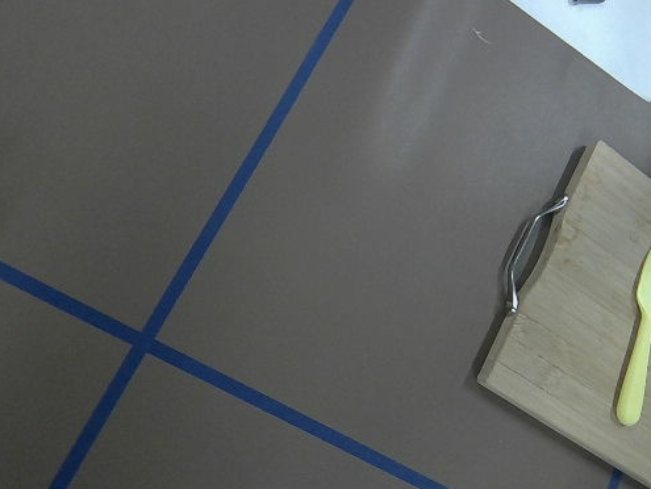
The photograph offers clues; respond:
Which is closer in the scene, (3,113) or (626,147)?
(3,113)

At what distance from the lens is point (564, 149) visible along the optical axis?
53.2 cm

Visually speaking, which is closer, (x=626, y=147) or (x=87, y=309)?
(x=87, y=309)

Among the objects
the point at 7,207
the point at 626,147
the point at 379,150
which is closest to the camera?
the point at 7,207

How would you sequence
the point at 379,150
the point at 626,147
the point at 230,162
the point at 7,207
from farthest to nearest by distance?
the point at 626,147 > the point at 379,150 > the point at 230,162 > the point at 7,207

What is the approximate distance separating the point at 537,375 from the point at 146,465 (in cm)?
30.0

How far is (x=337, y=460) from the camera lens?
449mm

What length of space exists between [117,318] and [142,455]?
92 millimetres

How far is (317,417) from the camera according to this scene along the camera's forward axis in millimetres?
448

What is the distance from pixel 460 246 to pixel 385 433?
159mm

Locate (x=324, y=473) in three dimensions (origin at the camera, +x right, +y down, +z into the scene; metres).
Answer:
(-0.001, 0.167, 0.445)

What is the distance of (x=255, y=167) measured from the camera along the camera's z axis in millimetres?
456

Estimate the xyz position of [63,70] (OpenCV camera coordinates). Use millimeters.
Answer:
(-178, -119, 428)

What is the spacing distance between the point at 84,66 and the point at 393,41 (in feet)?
0.77

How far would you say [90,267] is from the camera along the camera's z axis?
1.375ft

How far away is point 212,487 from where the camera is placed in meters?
0.42

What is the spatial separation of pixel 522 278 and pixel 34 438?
377 mm

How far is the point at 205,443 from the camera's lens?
0.43 meters

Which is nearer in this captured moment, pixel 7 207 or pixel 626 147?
pixel 7 207

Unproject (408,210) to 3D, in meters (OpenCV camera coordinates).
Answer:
(0.066, -0.027, 0.485)

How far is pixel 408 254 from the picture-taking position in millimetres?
481

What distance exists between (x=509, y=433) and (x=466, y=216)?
0.589 ft

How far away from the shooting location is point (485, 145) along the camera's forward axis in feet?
1.67
